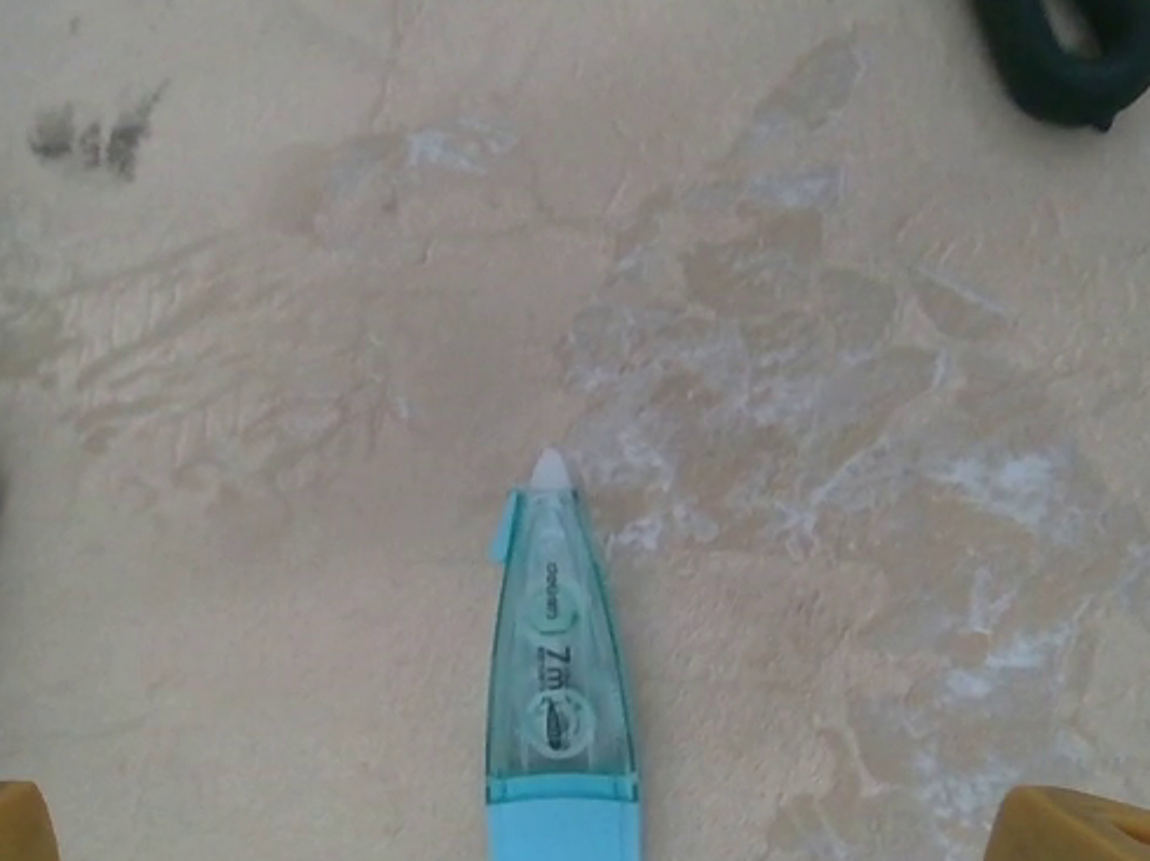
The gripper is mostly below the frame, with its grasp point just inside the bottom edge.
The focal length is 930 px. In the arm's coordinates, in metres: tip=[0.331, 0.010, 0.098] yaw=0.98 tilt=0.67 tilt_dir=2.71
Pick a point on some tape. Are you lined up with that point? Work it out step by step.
Tape: pixel (562, 726)
Going straight down, the gripper lands at: (571, 767)
Offset right in the picture ≈ -0.002 m
Offset up in the picture ≈ 0.007 m
Picture right, in the arm's axes = (cos(yaw), sin(yaw)) = (cos(0.98), sin(0.98)) = (0.557, 0.830)
Picture up, in the arm's axes = (-sin(yaw), cos(yaw)) = (-0.830, 0.557)
Move = offset right · picture right + offset up · picture up = -0.002 · (0.557, 0.830) + 0.007 · (-0.830, 0.557) = (-0.007, 0.002) m
New position = tip + move = (0.331, 0.010) + (-0.007, 0.002) = (0.324, 0.012) m
Length of the move = √((-0.007)² + 0.002²) = 0.007 m
Lined up (within 0.02 m)? 0.007 < 0.02, so yes
